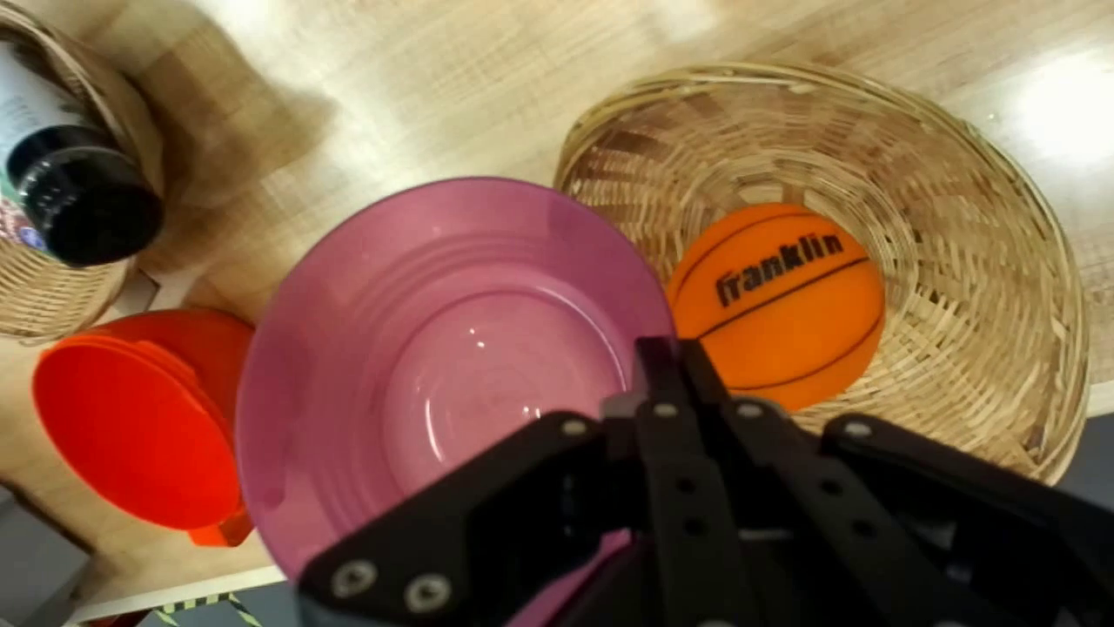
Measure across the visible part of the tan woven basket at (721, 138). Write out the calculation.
Actual size ≈ 21.6 cm
Edge pixels: (677, 70), (1073, 452)
Size in pixels = √((1073 − 677)² + (452 − 70)²) = 550 px
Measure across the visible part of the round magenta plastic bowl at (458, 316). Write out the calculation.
Actual size ≈ 12.4 cm
Edge pixels: (236, 444), (620, 235)
Size in pixels = √((620 − 236)² + (444 − 235)²) = 437 px
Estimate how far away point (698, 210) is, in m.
0.30
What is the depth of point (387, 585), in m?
0.08
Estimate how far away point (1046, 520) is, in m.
0.10
